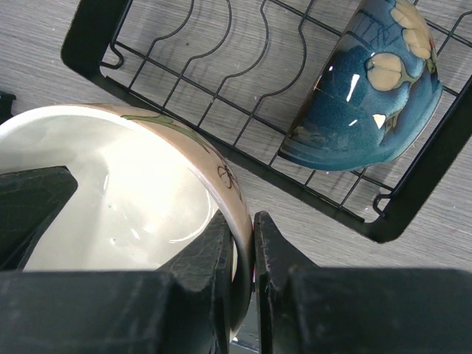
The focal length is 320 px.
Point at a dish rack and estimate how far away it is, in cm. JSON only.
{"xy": [111, 49], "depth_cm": 28.4}
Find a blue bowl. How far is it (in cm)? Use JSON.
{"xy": [370, 104], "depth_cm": 16.3}
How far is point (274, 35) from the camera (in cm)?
28.4
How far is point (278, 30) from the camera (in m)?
0.28
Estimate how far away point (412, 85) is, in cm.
16.5
